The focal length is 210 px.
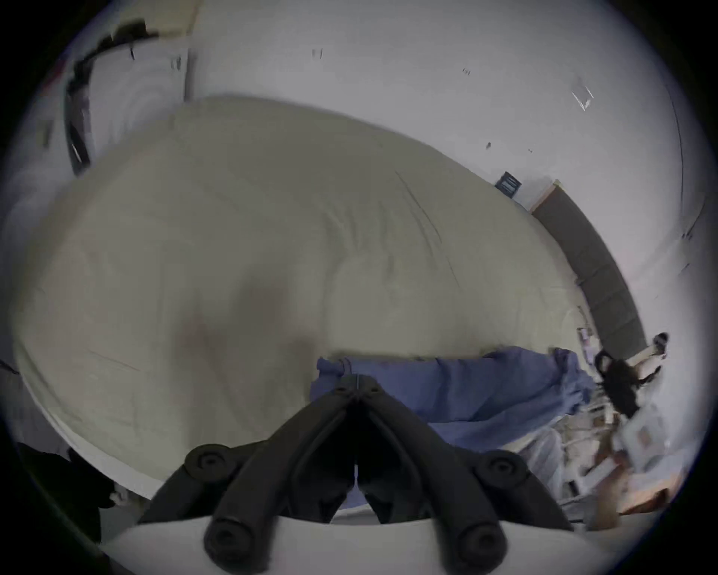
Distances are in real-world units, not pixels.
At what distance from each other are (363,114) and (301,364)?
1.075 meters

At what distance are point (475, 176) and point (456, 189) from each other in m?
0.521

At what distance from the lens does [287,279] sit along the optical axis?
0.209 meters

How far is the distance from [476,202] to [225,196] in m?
0.686

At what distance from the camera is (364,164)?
0.416m

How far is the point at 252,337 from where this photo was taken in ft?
0.550

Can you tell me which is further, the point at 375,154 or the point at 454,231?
the point at 375,154

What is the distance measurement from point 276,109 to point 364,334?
0.776 meters

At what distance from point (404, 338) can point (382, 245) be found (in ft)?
0.436

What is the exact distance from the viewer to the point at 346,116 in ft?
2.359

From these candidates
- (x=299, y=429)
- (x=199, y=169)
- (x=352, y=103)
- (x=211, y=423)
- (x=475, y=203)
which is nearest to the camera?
(x=299, y=429)

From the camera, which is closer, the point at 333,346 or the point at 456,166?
the point at 333,346

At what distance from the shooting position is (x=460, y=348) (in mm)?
248

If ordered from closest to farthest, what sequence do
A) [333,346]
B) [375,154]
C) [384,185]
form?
1. [333,346]
2. [384,185]
3. [375,154]

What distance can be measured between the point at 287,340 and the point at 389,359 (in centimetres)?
10.2

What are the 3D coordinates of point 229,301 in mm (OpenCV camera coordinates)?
(-122, 12, 175)

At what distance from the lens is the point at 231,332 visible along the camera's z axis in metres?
0.162

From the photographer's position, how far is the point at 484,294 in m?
0.330

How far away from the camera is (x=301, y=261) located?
22.6cm

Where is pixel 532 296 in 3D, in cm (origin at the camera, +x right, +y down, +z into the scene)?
(44.4, 2.1, 42.6)

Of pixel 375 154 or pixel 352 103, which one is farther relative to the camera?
pixel 352 103

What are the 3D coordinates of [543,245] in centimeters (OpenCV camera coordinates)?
(87.9, -20.6, 75.3)

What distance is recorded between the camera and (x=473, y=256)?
378mm
